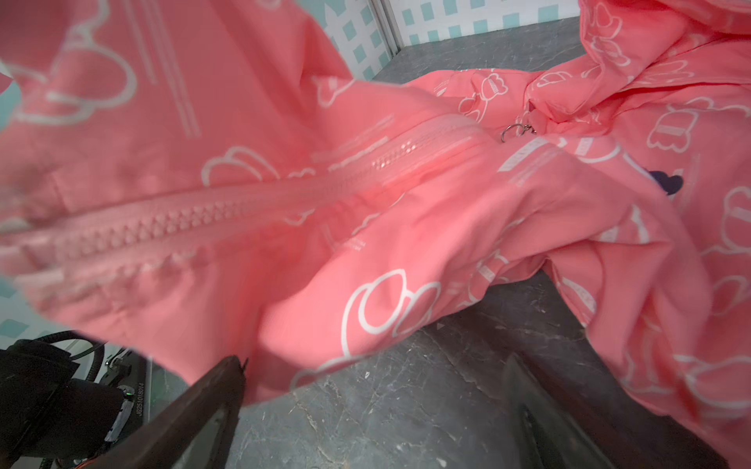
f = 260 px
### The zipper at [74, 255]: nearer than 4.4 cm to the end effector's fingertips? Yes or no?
No

